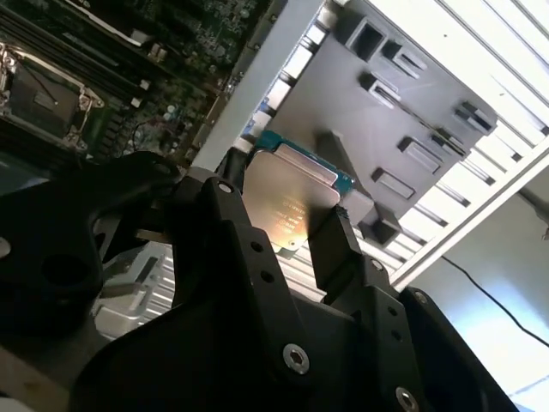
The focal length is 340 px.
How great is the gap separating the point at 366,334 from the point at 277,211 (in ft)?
0.240

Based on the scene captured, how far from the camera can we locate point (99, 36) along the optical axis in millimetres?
313

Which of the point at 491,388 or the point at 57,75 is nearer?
the point at 491,388

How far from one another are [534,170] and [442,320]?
0.434 metres

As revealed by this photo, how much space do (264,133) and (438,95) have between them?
314 mm

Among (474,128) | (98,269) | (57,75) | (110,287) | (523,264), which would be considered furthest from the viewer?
(523,264)

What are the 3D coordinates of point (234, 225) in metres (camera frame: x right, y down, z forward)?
(-0.010, 0.005, 0.090)

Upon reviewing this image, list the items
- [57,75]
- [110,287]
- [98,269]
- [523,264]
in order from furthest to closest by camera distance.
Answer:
[523,264] → [57,75] → [110,287] → [98,269]

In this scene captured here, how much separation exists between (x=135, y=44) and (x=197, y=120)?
0.359 ft

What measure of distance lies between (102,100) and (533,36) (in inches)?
17.68

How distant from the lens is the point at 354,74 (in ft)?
1.162

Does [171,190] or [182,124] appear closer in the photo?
[171,190]

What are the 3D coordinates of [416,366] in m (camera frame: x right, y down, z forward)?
(0.032, 0.037, 0.076)

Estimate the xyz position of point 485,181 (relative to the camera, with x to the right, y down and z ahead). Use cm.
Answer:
(27.5, -3.1, 43.6)

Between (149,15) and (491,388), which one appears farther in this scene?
(149,15)

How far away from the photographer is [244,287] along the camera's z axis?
73 mm

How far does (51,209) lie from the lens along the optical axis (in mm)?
71

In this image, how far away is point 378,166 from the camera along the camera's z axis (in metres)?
0.412

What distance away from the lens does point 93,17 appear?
0.245 m

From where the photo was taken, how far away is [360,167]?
41.3 cm

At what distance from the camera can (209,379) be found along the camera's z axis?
0.201 feet

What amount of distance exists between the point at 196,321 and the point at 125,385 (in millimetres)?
19

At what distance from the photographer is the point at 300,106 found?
37.1cm
